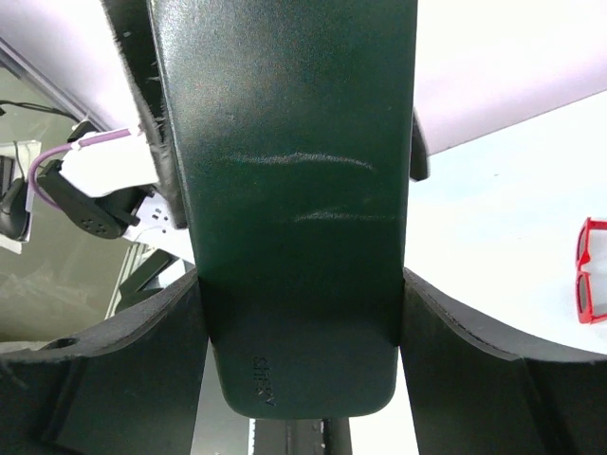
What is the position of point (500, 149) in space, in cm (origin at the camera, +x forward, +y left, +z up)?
(69.1, -36.1, 15.2)

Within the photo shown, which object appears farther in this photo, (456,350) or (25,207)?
(25,207)

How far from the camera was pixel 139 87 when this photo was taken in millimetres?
168

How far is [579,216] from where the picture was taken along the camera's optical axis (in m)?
0.56

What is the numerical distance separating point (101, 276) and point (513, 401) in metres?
2.17

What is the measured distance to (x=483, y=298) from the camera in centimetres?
55.3

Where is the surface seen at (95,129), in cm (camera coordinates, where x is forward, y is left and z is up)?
(53.9, 31.2, 14.8)

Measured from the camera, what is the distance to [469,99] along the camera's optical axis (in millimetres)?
703

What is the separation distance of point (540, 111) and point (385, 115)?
30.80 inches

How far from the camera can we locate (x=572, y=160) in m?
0.61

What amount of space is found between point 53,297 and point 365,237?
89.68 inches

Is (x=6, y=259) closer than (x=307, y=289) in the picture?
No

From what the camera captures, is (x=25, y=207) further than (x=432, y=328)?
Yes

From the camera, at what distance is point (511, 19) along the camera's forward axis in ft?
1.97

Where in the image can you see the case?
(299, 209)

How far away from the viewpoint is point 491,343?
0.239 ft

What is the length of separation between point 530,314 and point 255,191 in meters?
0.53

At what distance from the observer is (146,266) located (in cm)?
96.2
